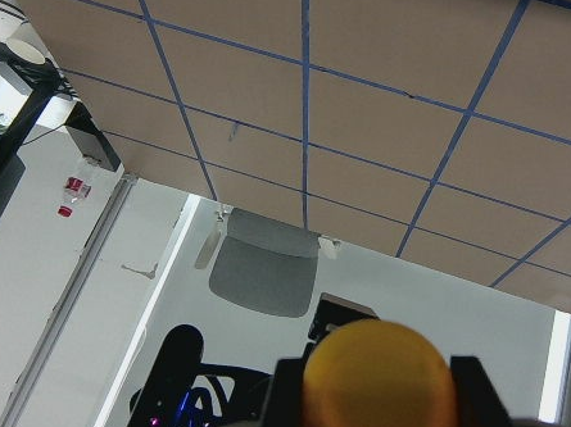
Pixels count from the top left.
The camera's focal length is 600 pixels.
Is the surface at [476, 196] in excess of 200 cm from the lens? nope
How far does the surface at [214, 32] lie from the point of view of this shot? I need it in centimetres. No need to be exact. 84
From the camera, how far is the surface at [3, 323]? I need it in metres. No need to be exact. 2.77
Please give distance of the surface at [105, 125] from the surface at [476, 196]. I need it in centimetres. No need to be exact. 79
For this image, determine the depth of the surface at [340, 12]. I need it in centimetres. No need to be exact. 71
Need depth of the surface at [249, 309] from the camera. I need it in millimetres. 2472
